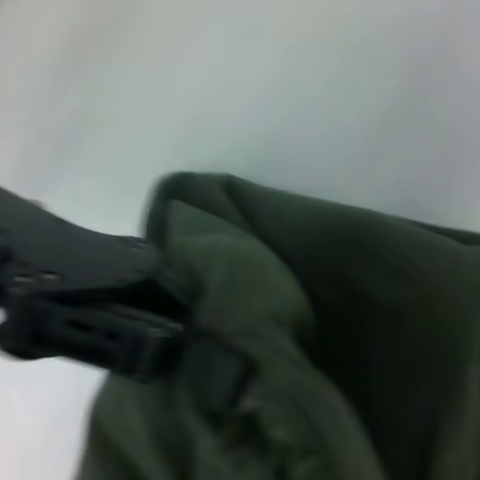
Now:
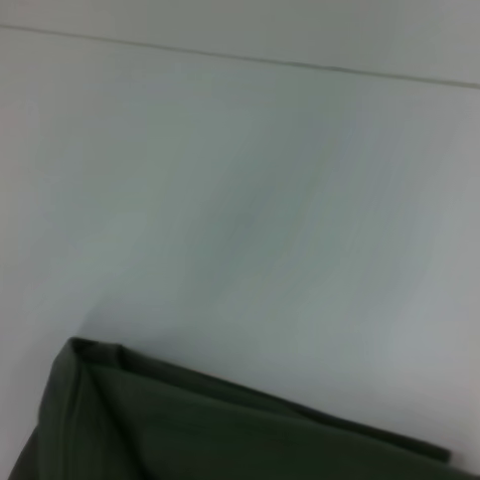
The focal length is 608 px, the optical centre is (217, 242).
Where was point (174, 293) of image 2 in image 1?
[302, 123]
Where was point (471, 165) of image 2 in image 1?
out of view
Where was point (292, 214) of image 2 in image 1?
[431, 42]
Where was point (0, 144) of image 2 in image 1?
out of view
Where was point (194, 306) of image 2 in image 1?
[322, 135]
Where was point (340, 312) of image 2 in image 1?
[475, 138]
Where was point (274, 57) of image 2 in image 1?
out of view
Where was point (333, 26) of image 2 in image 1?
out of view
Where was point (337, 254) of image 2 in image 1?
[477, 80]
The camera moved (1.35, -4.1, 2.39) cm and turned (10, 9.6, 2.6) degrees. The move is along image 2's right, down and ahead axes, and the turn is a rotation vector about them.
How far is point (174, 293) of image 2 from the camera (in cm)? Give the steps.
Match in image 1: (302, 123)
Lens distortion: small
With the camera's turn undone = (302, 123) rotated by (-10, -9.6, -2.6) degrees = (196, 230)
Shift in y = 230 − 293 = -63 px
Pixels from centre = 230 − 242 = -12 px
Depth = (focal length × move down − pixels from centre × move ahead) ÷ shift = (608 × (-4.1) − (-12) × 2.39) ÷ (-63) = (-2492.8 − (-28.68)) ÷ (-63) = -2464.12 ÷ (-63) = 39.1 cm
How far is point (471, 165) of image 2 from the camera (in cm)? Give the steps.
Match in image 1: out of view, so can't triangulate
Depth ≈ 36.2 cm
